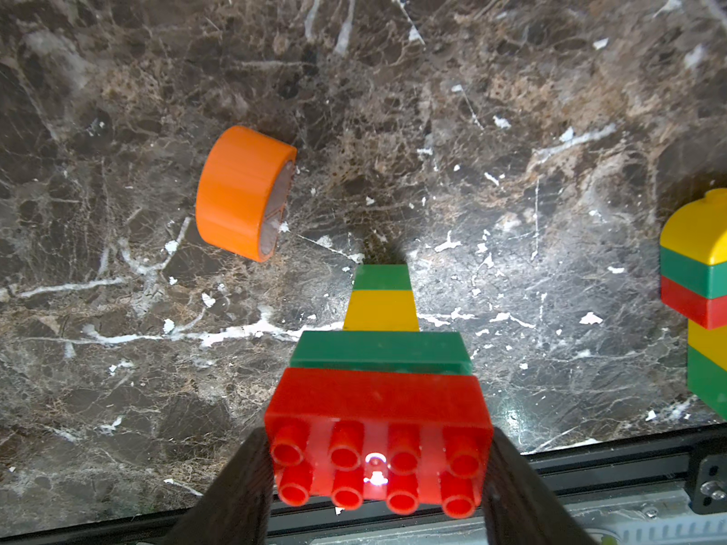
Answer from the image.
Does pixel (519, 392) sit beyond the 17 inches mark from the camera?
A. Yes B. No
B
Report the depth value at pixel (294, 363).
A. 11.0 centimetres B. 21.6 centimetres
A
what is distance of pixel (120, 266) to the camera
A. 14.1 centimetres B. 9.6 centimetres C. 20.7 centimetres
C
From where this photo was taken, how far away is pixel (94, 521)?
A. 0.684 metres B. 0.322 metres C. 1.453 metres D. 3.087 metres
B
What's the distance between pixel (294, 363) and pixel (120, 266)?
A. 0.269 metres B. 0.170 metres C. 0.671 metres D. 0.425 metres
B
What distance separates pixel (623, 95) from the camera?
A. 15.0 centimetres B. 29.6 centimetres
A
